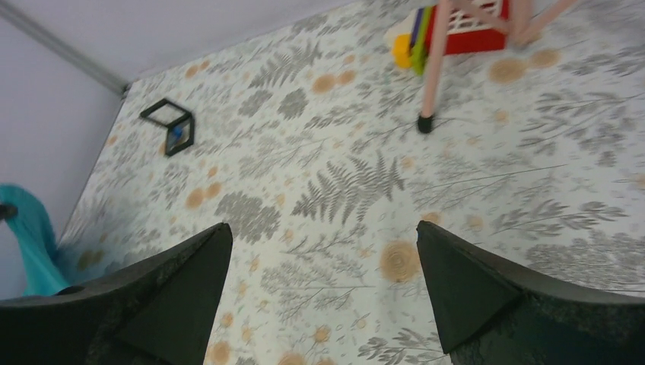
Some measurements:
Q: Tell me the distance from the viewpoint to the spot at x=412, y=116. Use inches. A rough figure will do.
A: Around 17 inches.
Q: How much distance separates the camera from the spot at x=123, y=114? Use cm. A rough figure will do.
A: 82 centimetres, roughly.
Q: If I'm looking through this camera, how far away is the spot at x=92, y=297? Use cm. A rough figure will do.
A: The spot at x=92, y=297 sits about 7 centimetres away.
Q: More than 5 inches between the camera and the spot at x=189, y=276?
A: No
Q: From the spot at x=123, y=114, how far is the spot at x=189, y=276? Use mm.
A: Roughly 875 millimetres.
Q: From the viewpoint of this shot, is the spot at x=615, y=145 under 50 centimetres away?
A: Yes
